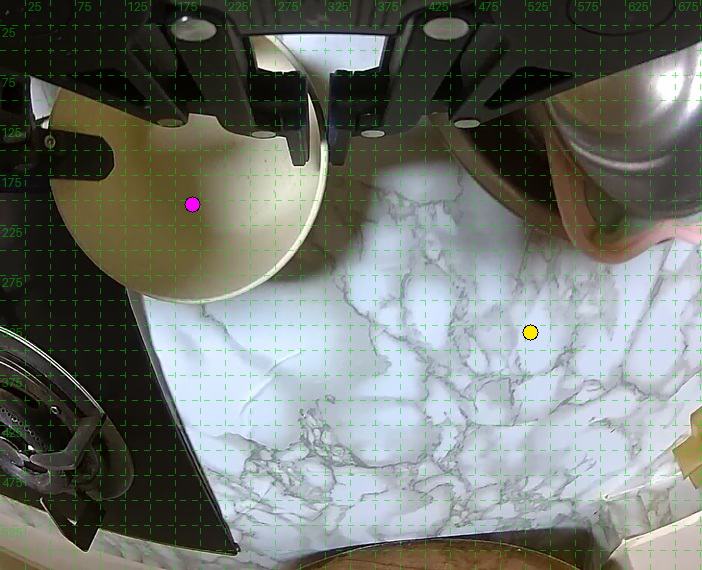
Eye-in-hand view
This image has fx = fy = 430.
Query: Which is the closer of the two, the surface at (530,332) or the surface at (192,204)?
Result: the surface at (192,204)
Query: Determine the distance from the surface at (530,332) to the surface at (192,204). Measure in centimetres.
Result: about 19.3 centimeters
